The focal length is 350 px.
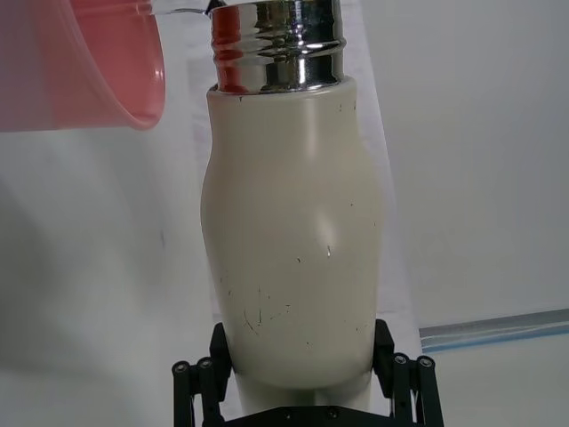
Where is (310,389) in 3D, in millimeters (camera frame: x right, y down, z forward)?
(10, 71, 146)

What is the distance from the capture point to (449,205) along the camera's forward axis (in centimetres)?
71.0

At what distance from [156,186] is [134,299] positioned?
0.417ft

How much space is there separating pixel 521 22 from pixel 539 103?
157mm

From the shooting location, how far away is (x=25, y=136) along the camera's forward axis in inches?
6.97

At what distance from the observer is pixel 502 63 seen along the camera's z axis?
673 mm

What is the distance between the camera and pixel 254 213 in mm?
119

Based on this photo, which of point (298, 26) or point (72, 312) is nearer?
point (298, 26)

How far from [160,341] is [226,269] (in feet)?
0.707

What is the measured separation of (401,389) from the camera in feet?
0.464

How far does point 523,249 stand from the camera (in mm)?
721

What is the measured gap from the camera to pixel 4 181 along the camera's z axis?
15.9 cm

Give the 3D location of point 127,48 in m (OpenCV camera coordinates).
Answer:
(-0.059, -0.063, 0.128)

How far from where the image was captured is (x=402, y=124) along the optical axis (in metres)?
0.688

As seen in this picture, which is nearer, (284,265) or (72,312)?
(284,265)

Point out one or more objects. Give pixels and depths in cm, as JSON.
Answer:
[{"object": "cup lid", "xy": [280, 49], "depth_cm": 10.3}, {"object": "thermos", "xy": [293, 231], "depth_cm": 11.9}]

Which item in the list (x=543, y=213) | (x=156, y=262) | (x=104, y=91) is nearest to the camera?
(x=104, y=91)

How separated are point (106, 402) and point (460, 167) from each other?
0.704 metres
